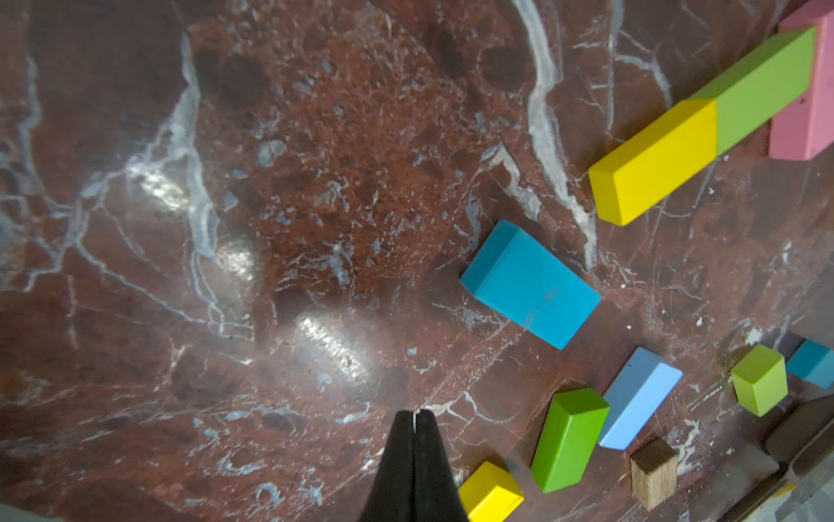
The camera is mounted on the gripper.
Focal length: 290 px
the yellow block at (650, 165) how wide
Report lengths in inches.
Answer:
My estimate is 1.1 inches.
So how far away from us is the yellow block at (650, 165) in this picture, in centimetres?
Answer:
Close to 11.5 centimetres.
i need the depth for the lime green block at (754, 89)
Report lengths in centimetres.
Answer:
Its depth is about 11.7 centimetres.
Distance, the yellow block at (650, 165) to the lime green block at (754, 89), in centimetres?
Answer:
5.2 centimetres
